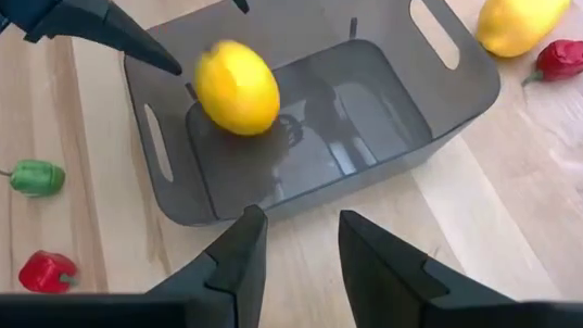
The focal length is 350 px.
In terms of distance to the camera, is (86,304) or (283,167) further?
(283,167)

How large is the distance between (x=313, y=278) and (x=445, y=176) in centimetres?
11.9

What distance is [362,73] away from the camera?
0.29m

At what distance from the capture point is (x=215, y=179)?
26.8cm

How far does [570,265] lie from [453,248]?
0.228 ft

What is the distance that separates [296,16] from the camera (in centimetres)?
25.7

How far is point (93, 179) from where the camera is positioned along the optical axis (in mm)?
279

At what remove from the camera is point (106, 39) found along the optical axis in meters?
0.18

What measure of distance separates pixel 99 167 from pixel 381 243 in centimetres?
27.1

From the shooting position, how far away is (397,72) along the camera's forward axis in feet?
0.94

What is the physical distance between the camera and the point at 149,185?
0.27m

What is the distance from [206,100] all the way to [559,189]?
0.25 m

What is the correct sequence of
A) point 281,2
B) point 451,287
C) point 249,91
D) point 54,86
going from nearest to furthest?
point 451,287, point 249,91, point 281,2, point 54,86

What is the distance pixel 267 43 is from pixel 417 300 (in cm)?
24.2

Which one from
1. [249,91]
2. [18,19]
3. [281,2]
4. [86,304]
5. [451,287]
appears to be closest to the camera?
[86,304]

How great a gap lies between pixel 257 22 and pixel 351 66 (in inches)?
3.45

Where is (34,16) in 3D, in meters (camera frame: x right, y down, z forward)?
(-0.123, -0.070, 0.158)

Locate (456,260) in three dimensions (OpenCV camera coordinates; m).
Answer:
(0.108, 0.063, 0.235)

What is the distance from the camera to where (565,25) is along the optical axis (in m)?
0.29

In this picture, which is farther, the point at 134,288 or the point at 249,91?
the point at 134,288

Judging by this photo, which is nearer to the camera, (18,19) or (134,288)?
(18,19)

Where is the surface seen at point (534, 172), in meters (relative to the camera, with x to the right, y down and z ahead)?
(0.169, 0.006, 0.251)

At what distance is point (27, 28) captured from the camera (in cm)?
16.0
